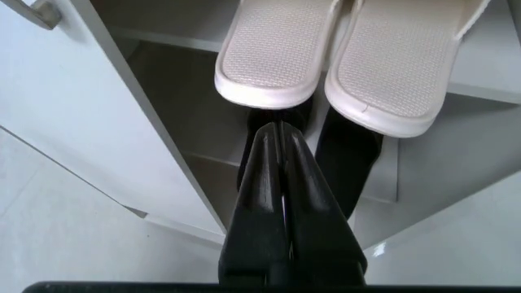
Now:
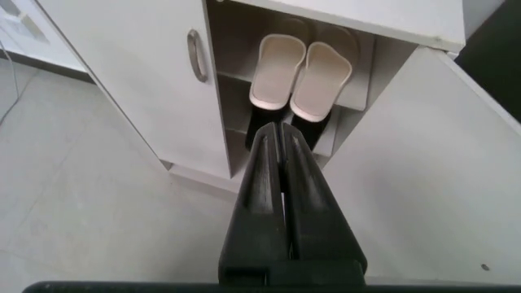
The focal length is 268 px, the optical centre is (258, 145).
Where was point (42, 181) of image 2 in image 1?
out of view
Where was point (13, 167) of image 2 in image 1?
out of view
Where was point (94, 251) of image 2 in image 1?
out of view
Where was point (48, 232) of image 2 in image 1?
out of view
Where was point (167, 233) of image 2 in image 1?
out of view
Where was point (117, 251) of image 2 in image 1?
out of view
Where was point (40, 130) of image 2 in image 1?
out of view
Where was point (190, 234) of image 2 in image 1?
out of view
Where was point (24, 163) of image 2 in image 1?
out of view
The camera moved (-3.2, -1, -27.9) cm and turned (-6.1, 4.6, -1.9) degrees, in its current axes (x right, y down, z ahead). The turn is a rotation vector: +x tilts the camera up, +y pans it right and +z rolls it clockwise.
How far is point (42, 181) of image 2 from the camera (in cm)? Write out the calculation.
Match in image 1: out of view, so can't triangulate
Depth ≈ 99.2 cm
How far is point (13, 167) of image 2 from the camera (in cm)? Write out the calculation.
Match in image 1: out of view, so can't triangulate
Depth ≈ 102.3 cm
